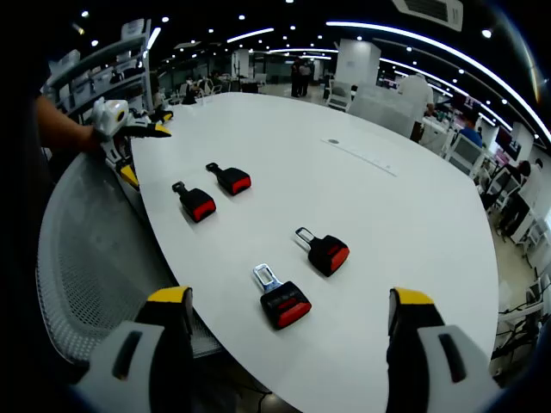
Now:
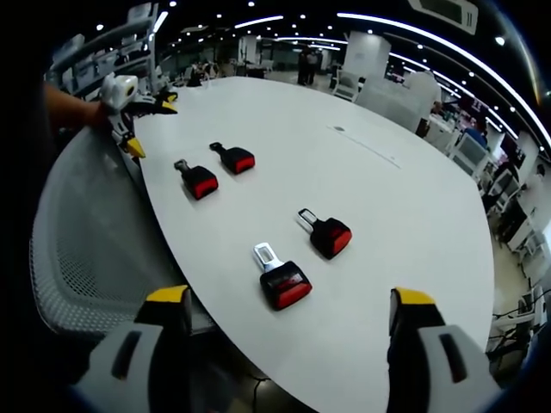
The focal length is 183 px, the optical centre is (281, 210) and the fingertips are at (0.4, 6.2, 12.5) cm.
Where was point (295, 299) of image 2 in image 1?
[295, 318]
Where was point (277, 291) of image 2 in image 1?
[278, 311]
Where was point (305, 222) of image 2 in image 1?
[302, 241]
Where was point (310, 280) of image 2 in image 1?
[309, 299]
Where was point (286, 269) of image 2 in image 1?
[285, 289]
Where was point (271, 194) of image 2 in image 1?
[270, 212]
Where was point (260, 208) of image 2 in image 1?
[259, 227]
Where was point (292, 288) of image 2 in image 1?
[292, 308]
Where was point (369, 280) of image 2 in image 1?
[368, 294]
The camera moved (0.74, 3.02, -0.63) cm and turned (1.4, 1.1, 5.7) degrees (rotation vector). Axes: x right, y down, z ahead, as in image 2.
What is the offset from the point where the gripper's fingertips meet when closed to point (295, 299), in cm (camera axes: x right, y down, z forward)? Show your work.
In image 1: (295, 318)
Lens distortion: too large to triangulate
Depth ≈ 19.4 cm
Right of the camera ≈ 1.7 cm
Down from the camera ≈ 10.4 cm
Offset = (right, down, depth) − fingertips = (1.7, 10.4, 19.4) − (0.4, 6.2, 12.5) = (1.3, 4.2, 6.9) cm
Is that point where the fingertips would close? no
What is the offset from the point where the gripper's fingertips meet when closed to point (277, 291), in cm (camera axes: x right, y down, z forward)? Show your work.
In image 1: (278, 311)
Lens distortion: too large to triangulate
Depth ≈ 18.7 cm
Right of the camera ≈ -0.4 cm
Down from the camera ≈ 8.9 cm
Offset = (right, down, depth) − fingertips = (-0.4, 8.9, 18.7) − (0.4, 6.2, 12.5) = (-0.8, 2.7, 6.2) cm
Is that point where the fingertips would close? no
